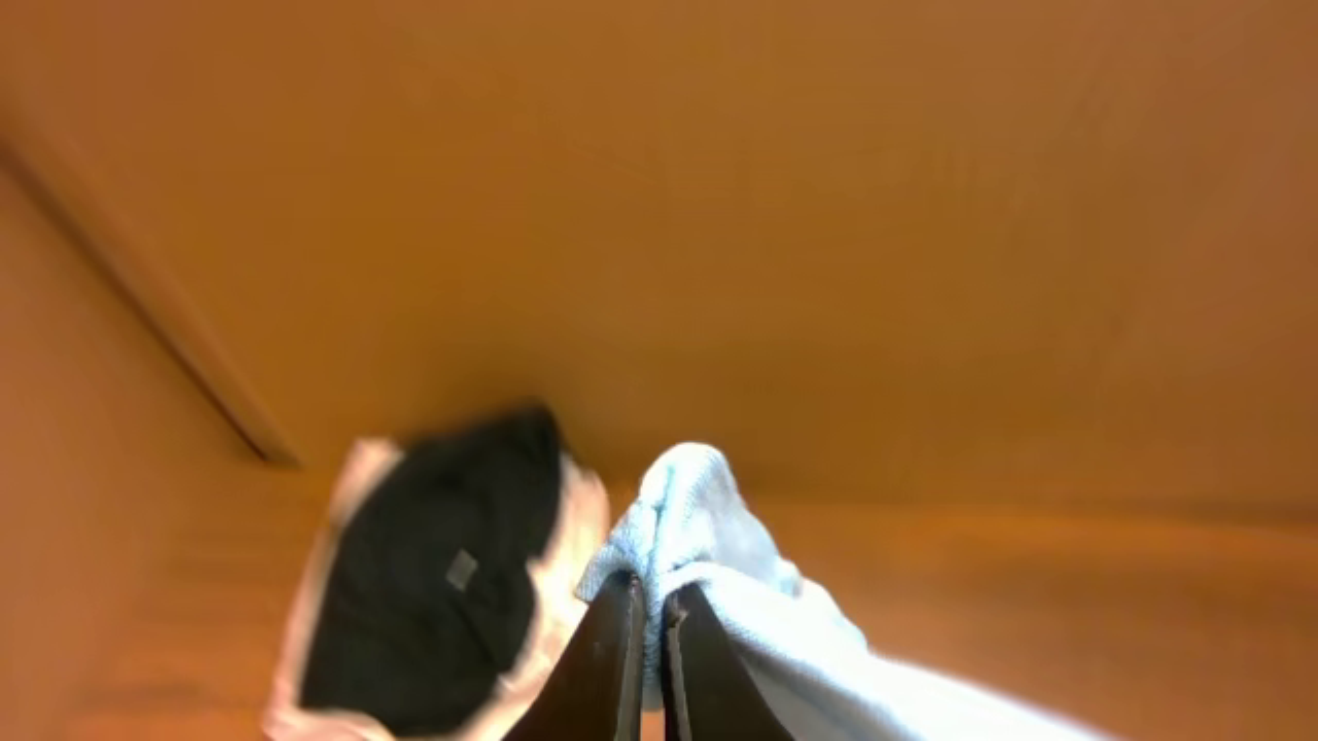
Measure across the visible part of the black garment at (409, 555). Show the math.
Real span ≈ 16.3 cm
Opposite edges: (343, 538), (532, 588)
Apparent span = sqrt((532 - 343)^2 + (588 - 538)^2) = 196 px
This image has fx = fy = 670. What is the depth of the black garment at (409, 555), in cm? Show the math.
Distance = focal length * real span / apparent span = 670 * 16.3 / 196 = 55.7 cm
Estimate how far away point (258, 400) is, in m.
0.69
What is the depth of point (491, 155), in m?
0.46
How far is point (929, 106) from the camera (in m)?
0.41
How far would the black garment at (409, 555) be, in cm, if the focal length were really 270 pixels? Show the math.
Distance = focal length * real span / apparent span = 270 * 16.3 / 196 = 22.5 cm
